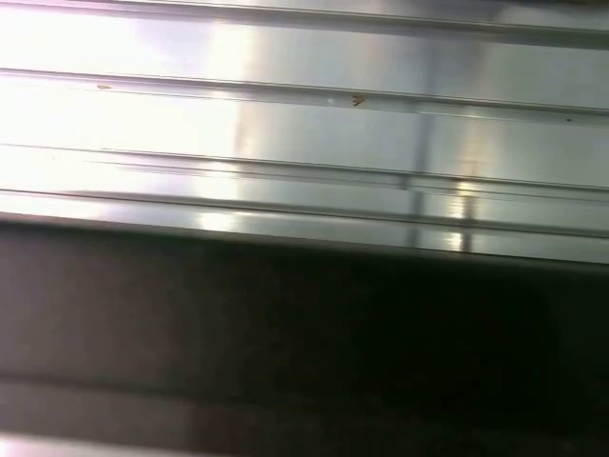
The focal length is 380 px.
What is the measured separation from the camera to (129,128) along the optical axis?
202mm

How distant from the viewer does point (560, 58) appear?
0.20 metres

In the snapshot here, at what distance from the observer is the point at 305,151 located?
0.20m

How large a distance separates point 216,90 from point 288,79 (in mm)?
39

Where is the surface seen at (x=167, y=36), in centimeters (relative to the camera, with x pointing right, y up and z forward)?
(-7.3, 10.5, 19.9)

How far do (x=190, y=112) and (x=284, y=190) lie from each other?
0.215 feet

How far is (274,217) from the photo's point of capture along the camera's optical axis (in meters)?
0.20

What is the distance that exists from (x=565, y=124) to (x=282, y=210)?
6.24 inches

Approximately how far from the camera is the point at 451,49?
19.8cm

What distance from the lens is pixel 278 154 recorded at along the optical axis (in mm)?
202

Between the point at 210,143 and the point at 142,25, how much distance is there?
72mm

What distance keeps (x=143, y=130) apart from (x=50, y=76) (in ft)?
0.19

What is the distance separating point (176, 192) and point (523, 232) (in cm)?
18.8

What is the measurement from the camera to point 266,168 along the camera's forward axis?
20.4 centimetres

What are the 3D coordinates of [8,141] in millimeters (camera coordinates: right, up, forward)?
(-163, 50, 204)

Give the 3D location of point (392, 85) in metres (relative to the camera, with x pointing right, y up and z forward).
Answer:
(0.047, 0.079, 0.199)

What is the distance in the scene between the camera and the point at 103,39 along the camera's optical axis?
19.8 centimetres

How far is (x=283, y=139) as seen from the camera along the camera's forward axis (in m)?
0.20
